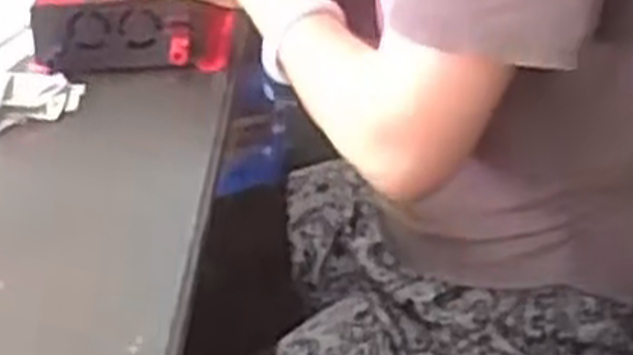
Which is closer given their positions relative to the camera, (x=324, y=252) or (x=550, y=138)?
(x=550, y=138)

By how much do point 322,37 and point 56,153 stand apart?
0.207m

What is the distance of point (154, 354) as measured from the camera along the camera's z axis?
602 millimetres

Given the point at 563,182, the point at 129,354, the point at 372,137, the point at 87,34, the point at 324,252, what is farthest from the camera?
the point at 324,252

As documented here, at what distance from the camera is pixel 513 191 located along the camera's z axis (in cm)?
79.1

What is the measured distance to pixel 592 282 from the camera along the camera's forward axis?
32.26 inches

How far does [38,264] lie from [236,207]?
407 mm

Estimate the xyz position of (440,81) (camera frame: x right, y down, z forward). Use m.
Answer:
(0.073, -0.057, 0.671)

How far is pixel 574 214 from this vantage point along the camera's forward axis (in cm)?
79.0

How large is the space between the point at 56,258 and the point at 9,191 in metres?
0.083

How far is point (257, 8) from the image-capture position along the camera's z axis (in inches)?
30.44

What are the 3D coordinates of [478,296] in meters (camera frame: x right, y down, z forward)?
(0.119, 0.088, 0.845)

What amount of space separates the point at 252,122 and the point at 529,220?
1.150 metres

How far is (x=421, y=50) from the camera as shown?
677mm

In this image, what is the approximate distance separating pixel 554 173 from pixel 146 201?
0.899ft

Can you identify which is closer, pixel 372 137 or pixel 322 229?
pixel 372 137

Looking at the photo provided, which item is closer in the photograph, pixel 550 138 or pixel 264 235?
pixel 550 138

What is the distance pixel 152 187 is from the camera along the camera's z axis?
74.8cm

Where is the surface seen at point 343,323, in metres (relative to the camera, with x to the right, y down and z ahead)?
(0.021, 0.115, 0.882)

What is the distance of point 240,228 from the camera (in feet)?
3.552

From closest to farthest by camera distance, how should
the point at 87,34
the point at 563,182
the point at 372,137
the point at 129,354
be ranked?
the point at 129,354
the point at 372,137
the point at 563,182
the point at 87,34

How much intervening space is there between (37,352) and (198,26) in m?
0.365

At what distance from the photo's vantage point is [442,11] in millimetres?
661
